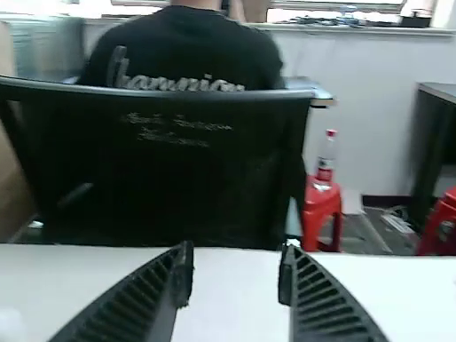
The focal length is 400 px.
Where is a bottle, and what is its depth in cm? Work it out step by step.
Position in the image: (325, 165)
Edge pixels: (321, 191), (331, 130)
Apparent size = sqrt((331 - 321)**2 + (191 - 130)**2) = 62 px
Actual size ~ 21.4 cm
Distance from the camera = focal length * actual size / apparent size = 400 * 21.4 / 62 = 138.1 cm
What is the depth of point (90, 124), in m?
0.546
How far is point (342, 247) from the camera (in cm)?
170.7
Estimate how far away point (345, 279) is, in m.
0.449
